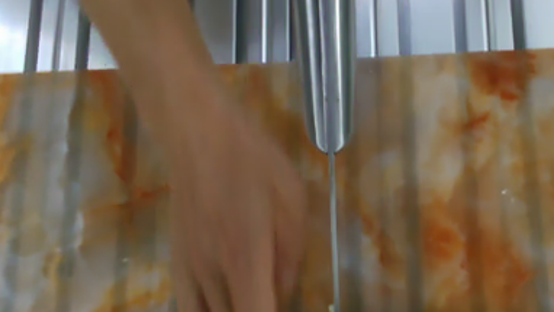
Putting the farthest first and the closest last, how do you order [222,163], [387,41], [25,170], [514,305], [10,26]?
1. [10,26]
2. [25,170]
3. [387,41]
4. [514,305]
5. [222,163]

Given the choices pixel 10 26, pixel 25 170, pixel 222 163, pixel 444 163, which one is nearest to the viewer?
pixel 222 163

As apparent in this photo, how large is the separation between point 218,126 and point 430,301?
0.178 meters

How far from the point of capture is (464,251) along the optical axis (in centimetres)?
42.0

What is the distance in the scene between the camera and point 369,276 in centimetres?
43.0

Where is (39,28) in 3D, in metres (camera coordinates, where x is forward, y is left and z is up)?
(0.530, 0.181, 0.098)

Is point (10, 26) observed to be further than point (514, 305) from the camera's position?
Yes

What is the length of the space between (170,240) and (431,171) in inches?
7.35

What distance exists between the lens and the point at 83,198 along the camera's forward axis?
1.593ft

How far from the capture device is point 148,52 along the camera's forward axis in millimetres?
366

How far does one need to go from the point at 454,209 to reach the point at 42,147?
11.85 inches

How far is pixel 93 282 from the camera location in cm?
46.8

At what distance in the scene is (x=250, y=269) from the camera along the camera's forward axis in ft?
1.230

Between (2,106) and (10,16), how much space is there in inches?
2.91

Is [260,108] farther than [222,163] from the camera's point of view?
Yes

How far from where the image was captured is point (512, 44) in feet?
1.476

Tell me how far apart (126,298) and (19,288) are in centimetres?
7.9

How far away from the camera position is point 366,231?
437 millimetres

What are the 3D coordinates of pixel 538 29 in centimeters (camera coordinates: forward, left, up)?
(44.8, -18.4, 8.9)

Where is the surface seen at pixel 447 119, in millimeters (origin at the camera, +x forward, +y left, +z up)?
(445, -118, 25)

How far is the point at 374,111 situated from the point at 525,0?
0.439 feet

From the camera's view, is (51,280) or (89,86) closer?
(51,280)

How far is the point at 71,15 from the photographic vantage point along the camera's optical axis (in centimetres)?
52.7
